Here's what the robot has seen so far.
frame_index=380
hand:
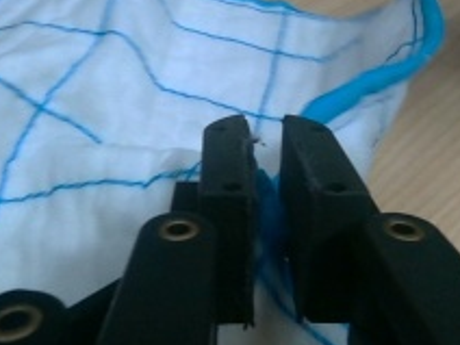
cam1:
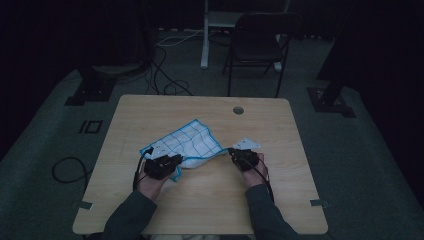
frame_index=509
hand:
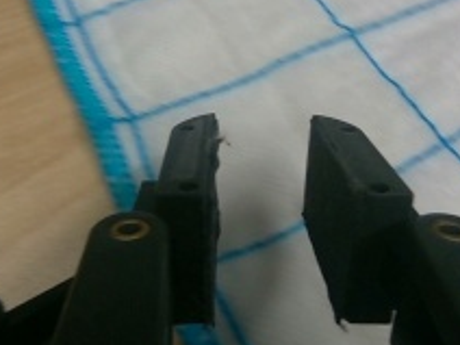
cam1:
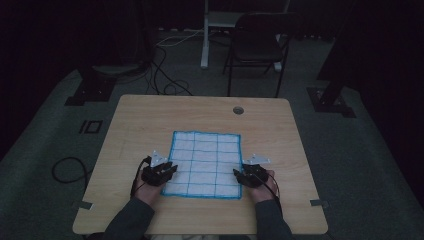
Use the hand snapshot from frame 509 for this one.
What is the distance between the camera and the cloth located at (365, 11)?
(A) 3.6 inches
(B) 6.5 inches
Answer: (B)
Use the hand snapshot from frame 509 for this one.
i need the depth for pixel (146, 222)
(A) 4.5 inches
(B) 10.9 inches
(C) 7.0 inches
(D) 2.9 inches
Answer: (D)
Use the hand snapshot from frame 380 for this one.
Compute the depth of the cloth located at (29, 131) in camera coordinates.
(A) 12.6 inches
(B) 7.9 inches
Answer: (B)
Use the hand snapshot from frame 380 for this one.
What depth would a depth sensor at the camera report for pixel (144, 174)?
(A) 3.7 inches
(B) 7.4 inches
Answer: (B)
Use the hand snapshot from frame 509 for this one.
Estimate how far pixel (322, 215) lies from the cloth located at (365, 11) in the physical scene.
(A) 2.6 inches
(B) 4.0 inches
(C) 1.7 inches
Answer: (B)
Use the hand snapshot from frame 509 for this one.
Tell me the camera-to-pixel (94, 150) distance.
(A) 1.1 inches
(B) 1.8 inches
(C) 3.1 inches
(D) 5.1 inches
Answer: (D)
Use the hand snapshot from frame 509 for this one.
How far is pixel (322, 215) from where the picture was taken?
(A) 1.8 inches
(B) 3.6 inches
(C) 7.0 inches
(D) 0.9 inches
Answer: (B)
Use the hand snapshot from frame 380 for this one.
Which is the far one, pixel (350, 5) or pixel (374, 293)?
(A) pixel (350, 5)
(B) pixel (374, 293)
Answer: (A)
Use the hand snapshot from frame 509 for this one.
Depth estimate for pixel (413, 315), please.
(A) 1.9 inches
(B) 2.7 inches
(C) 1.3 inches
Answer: (B)
